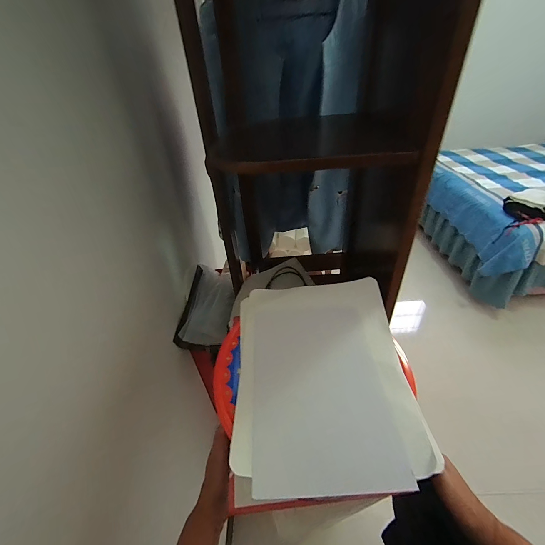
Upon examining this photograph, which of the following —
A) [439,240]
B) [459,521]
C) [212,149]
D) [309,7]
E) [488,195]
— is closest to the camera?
[459,521]

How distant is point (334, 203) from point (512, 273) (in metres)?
1.566

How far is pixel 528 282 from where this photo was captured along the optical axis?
1.630 meters

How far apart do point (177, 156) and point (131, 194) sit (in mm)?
237

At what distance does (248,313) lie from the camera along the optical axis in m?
0.402

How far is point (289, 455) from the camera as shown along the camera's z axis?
0.921 ft

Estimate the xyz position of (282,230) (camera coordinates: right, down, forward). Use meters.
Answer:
(0.029, -0.128, 0.808)

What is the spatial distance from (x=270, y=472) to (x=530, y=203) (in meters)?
2.046

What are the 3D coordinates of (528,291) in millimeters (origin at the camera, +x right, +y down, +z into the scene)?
(1607, 121, 1692)

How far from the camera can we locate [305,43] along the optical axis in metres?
0.547

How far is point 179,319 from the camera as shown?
2.088ft

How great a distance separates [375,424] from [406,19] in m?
0.563

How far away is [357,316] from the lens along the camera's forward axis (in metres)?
0.380

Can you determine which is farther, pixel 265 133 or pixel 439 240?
pixel 439 240

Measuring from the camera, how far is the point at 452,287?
6.395 feet

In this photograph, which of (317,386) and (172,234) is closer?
(317,386)

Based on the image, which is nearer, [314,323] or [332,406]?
[332,406]

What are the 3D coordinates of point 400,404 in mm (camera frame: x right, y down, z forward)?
(140, 145, 299)

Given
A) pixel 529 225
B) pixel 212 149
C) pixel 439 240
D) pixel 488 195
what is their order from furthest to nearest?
pixel 439 240 → pixel 488 195 → pixel 529 225 → pixel 212 149

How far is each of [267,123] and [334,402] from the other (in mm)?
562

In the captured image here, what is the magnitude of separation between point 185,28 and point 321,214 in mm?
485

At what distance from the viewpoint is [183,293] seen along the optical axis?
0.672 meters

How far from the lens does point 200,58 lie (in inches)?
14.16
